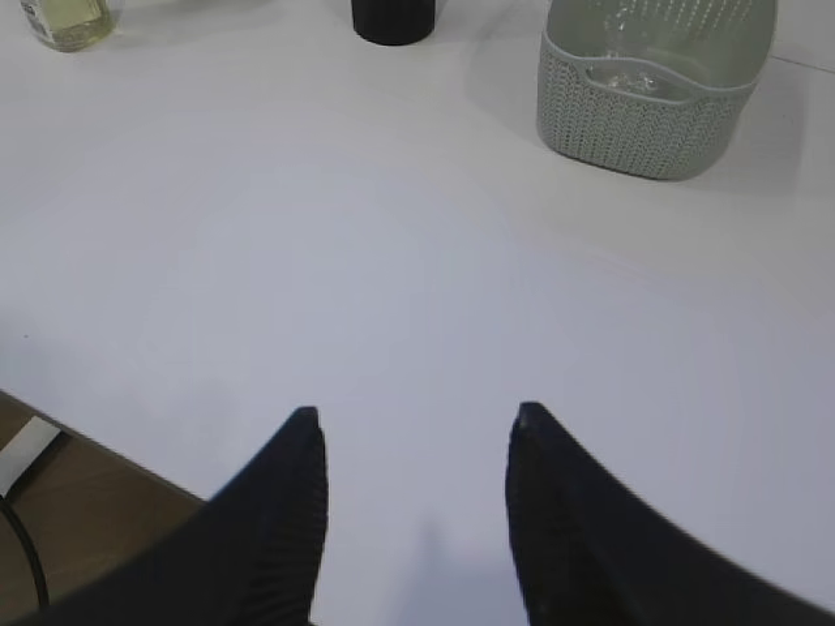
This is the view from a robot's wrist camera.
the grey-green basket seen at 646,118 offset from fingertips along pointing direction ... 34.5 cm
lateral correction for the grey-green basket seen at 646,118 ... Right
